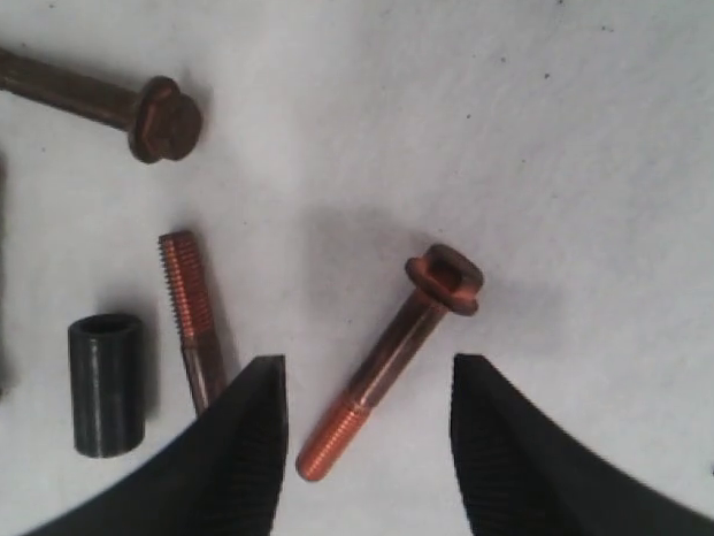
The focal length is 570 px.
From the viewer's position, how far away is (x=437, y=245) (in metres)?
0.145

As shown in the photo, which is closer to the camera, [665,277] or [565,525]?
[565,525]

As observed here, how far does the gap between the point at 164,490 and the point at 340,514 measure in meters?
0.112

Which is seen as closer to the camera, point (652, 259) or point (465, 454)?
point (465, 454)

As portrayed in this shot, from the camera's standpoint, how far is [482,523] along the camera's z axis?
9.8 centimetres

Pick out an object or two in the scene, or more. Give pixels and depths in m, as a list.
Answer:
- black sleeve [109, 387]: 0.148 m
- copper bolt [396, 345]: 0.142 m

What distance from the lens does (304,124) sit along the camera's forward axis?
14.1 cm

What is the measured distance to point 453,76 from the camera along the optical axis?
0.134 m

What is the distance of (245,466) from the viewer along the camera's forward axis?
0.087 m

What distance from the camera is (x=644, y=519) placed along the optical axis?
0.063 meters

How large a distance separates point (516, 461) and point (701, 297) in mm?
94

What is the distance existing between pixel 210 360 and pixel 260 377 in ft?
0.168

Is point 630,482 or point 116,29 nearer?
point 630,482

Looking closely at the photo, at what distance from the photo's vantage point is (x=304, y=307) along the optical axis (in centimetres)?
15.4

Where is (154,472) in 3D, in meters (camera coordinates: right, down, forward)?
(-0.026, 0.027, 0.076)

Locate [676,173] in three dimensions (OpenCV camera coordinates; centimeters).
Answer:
(7.6, -2.3, 13.6)

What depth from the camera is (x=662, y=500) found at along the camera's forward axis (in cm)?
6.8

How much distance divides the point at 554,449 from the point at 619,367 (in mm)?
81
